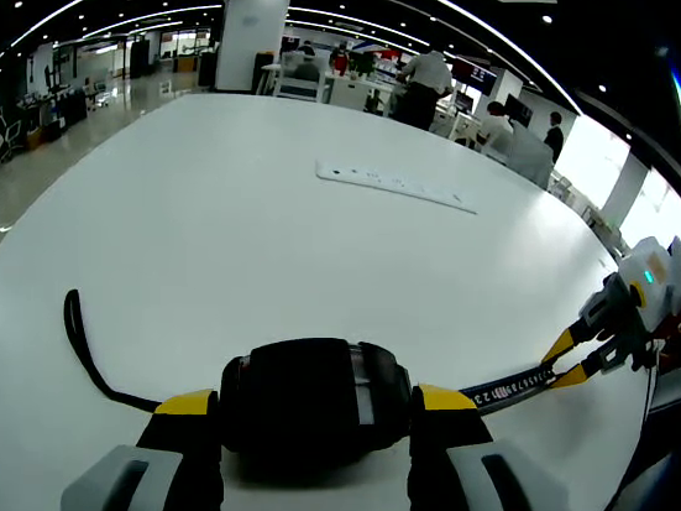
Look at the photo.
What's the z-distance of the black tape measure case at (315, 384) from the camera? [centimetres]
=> Looks like 7.8 centimetres.
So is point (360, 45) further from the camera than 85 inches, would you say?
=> yes
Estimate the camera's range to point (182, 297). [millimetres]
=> Roughly 176 millimetres.
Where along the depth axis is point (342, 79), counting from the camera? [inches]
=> 101.1 inches from the camera.
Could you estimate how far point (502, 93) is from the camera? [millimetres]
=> Depth: 3792 millimetres.
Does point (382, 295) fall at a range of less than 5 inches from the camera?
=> no
